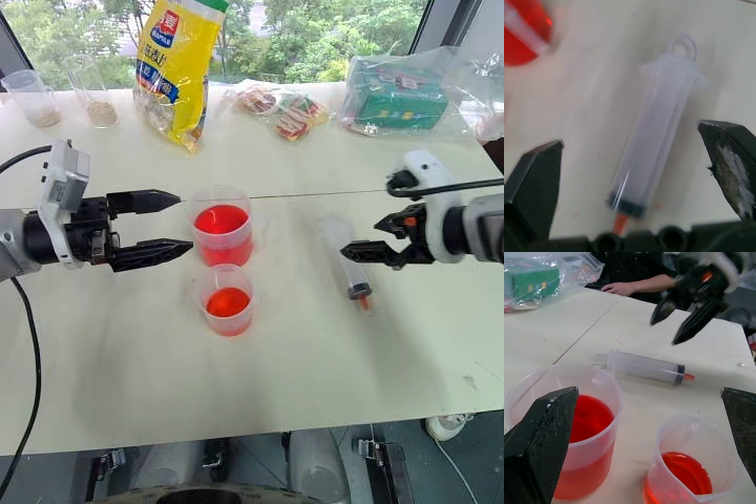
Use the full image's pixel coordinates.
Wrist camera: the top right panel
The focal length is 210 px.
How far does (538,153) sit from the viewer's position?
0.075 meters

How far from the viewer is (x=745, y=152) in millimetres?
69

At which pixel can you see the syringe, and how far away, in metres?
(656,142), 0.167 metres

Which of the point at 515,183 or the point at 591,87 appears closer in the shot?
the point at 515,183

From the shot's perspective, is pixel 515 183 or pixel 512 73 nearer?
pixel 515 183

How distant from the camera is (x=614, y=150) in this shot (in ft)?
0.598

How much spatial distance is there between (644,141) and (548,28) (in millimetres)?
152

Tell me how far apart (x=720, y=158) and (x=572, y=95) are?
6.05 inches

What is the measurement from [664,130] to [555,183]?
4.16 inches

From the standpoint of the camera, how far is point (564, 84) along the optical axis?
203mm

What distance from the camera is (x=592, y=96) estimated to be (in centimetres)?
19.8

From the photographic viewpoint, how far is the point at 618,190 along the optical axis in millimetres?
156

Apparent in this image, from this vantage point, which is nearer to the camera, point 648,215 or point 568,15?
point 648,215

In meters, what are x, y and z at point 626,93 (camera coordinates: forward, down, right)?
(0.194, -0.030, -0.004)

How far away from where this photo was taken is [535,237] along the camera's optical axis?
0.063 m

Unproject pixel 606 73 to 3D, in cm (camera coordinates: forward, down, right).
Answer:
(20.1, -5.2, -2.4)

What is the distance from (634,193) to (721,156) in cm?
8.7

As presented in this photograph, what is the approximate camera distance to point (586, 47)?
20.9 centimetres
